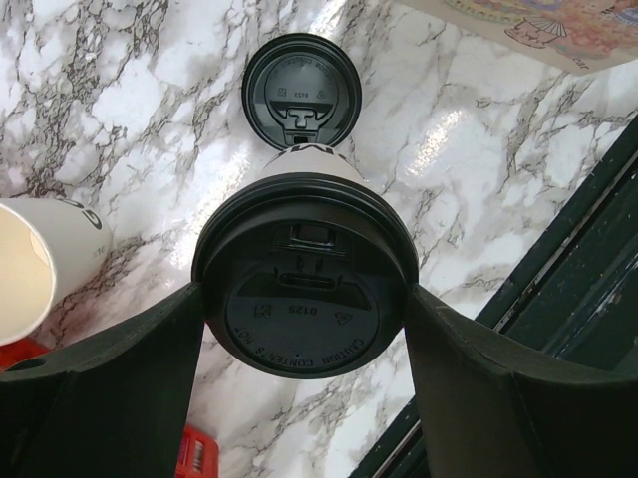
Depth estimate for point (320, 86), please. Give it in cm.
Approximately 31.2cm
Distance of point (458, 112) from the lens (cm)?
Approximately 33.3cm
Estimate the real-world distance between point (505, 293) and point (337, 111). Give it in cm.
Approximately 23.4cm
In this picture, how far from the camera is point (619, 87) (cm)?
Approximately 34.3cm
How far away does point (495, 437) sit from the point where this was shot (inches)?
Approximately 2.8in
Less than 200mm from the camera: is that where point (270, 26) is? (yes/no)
No
